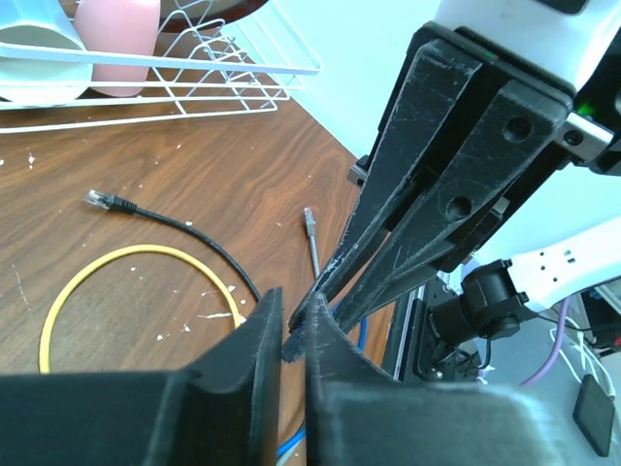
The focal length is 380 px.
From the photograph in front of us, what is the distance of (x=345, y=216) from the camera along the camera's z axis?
0.592m

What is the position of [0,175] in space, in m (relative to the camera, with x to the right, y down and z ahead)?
(-0.266, -0.051, 0.314)

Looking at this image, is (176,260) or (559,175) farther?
(559,175)

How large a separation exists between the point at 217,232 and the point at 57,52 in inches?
8.40

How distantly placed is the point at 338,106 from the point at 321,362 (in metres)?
0.691

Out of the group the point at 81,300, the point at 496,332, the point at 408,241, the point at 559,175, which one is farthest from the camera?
the point at 559,175

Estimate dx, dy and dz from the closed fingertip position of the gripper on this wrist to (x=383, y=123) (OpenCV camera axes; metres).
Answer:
(0.035, -0.069, 0.003)

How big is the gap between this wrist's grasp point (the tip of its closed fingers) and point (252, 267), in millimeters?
287

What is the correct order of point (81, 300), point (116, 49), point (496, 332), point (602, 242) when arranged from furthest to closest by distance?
point (496, 332)
point (602, 242)
point (116, 49)
point (81, 300)

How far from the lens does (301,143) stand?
0.621 m

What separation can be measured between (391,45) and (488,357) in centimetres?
53.0

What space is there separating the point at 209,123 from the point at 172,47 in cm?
11.8

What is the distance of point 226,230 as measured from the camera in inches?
17.00

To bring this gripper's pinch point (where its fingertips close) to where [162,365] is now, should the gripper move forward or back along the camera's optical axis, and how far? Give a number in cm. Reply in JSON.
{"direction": "forward", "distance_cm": 16.8}

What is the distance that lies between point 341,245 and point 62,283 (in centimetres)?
26.1

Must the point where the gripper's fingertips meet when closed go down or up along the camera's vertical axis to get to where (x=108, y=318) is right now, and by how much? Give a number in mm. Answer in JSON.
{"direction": "down", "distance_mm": 44}

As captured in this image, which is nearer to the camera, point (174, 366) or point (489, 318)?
point (174, 366)

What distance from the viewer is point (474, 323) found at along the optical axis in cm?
49.5

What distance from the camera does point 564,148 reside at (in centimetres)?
14.0

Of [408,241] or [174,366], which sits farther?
[408,241]

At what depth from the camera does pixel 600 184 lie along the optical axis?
652 mm

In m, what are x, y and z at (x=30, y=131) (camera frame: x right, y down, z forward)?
(-0.266, -0.097, 0.347)

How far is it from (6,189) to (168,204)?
5.31 inches

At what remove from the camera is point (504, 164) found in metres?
0.127

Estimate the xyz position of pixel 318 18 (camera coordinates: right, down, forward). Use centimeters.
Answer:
(0.3, -37.0, 64.0)

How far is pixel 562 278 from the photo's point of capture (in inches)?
16.83

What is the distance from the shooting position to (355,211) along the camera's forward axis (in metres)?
0.154
